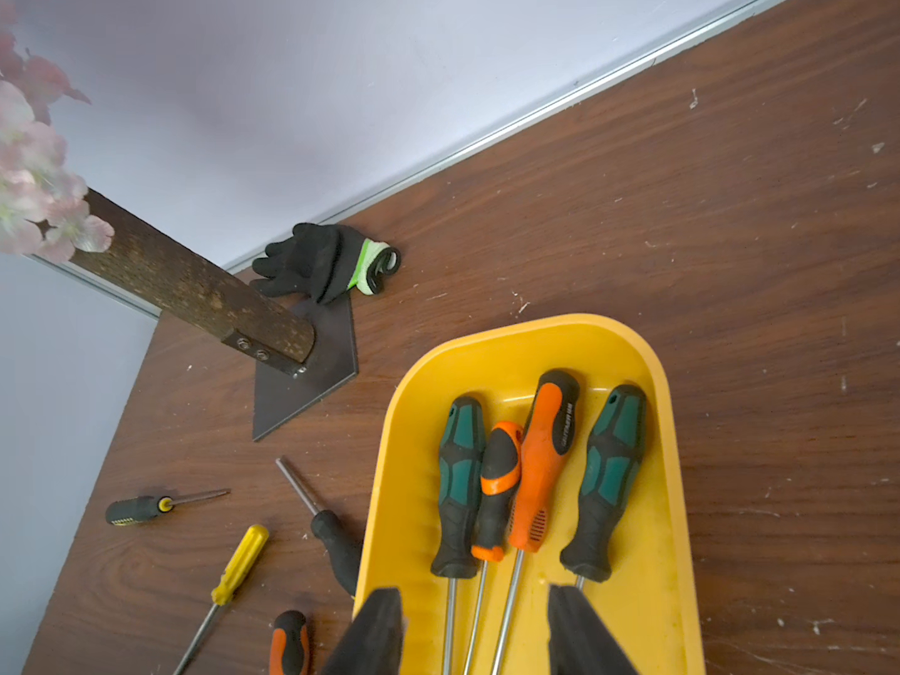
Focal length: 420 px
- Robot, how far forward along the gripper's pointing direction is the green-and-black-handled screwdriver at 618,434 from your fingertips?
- 12.7 cm
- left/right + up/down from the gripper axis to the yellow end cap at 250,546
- left: 18.5 cm; down: 20.7 cm
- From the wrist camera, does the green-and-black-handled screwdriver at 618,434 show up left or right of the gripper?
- right
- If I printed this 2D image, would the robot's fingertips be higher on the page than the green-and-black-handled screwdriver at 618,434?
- no
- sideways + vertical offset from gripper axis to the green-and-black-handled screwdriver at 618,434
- right: 8.5 cm; down: 4.1 cm
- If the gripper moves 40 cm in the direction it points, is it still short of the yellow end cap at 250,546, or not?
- no
